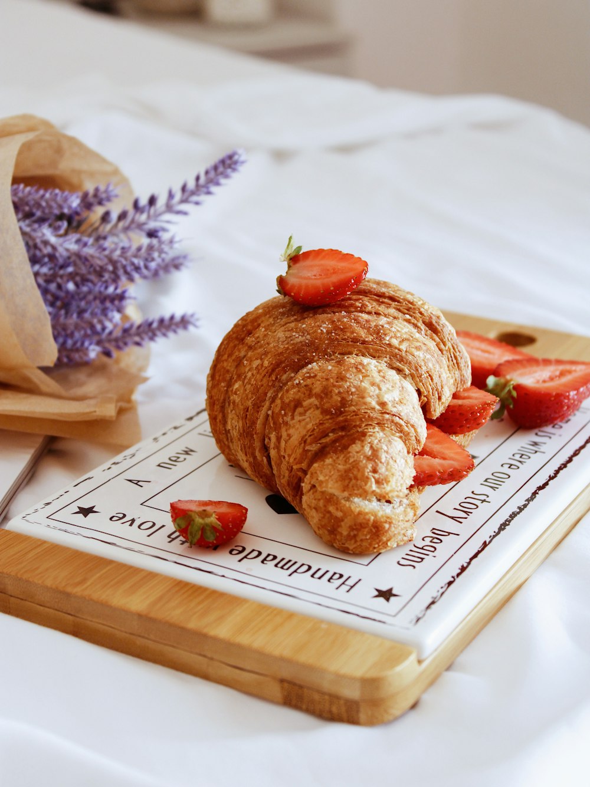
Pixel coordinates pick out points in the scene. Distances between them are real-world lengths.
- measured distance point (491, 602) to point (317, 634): 7 cm
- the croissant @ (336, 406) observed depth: 53 cm
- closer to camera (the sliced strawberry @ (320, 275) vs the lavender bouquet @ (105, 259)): The sliced strawberry
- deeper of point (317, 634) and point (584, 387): Point (584, 387)
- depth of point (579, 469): 58 cm
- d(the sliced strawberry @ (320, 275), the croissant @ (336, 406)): 7 cm
